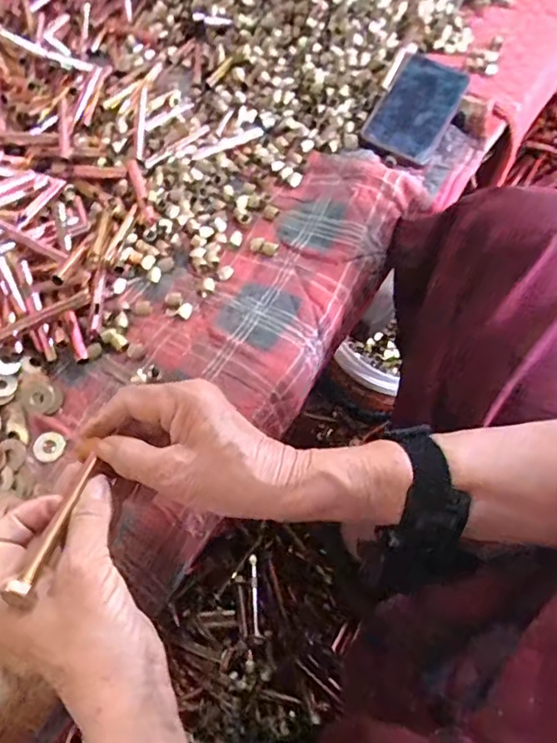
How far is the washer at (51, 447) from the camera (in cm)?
42.3
